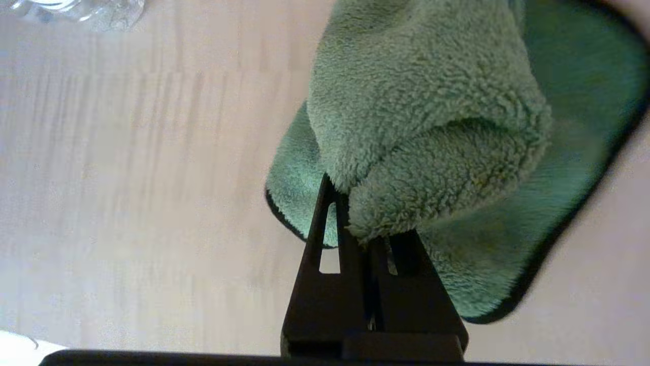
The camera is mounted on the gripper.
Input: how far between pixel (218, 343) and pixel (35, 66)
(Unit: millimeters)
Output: 245 millimeters.
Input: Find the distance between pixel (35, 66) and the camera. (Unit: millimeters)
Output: 248 millimeters.
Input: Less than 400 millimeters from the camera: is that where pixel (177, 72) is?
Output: Yes.
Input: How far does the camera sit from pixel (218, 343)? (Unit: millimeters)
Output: 207 millimeters.
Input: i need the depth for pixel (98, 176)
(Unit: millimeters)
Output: 232 millimeters.
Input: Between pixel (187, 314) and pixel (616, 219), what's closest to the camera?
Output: Pixel (616, 219).
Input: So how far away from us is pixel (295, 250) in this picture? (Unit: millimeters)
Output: 195 millimeters.
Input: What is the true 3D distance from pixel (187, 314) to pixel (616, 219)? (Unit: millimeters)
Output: 243 millimeters.
